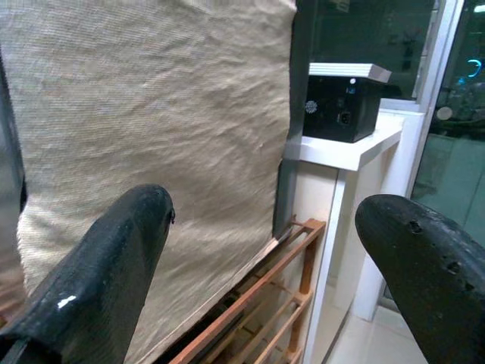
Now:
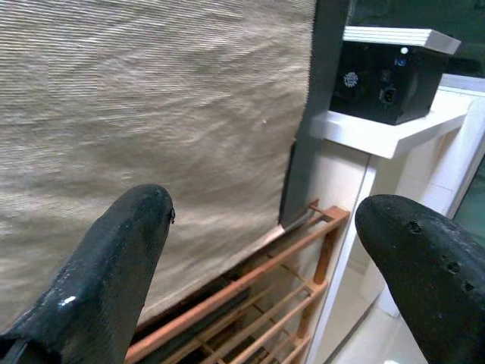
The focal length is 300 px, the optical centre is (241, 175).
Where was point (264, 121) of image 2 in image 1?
[261, 145]
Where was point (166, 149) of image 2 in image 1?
[194, 172]
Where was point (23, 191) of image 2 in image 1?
[89, 217]
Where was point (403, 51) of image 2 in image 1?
[352, 81]
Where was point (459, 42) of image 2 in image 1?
[390, 72]
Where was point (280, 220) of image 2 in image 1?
[273, 233]
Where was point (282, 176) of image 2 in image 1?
[273, 192]
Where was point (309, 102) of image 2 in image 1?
[290, 127]
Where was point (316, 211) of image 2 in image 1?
[296, 224]
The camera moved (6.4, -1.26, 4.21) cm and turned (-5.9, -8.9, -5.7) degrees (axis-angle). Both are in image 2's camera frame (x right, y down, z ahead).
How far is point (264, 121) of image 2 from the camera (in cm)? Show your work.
In image 1: (261, 145)
Lens distortion: small
Without the rotation = (261, 145) rotated by (5.9, 8.9, 5.7) degrees = (314, 117)
Shift in x = 314 - 264 = 50 px
Pixels from centre = 314 - 241 = 73 px
Depth = (focal length × move right - pixels from centre × move ahead) / shift = (300 × 6.4 - 73 × 4.21) / 50 = (1920 - 307.33) / 50 = 1612.67 / 50 = 32.3 cm
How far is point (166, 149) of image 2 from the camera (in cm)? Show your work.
In image 1: (194, 172)
Lens distortion: small
Without the rotation = (194, 172) rotated by (5.9, 8.9, 5.7) degrees = (243, 139)
Shift in x = 243 - 166 = 77 px
Pixels from centre = 243 - 241 = 2 px
Depth = (focal length × move right - pixels from centre × move ahead) / shift = (300 × 6.4 - 2 × 4.21) / 77 = (1920 - 8.42) / 77 = 1911.58 / 77 = 24.8 cm
